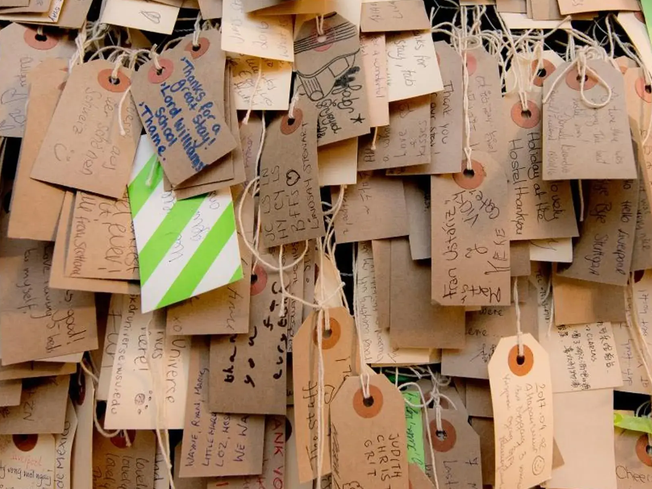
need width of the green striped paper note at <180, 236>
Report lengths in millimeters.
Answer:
Roughly 62 mm.
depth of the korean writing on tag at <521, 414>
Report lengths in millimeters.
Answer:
Somewhere near 523 mm.
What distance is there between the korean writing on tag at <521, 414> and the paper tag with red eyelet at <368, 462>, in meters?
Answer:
I'd say 0.100 m.
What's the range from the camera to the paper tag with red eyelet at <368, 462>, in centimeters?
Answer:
51.3 cm, roughly.
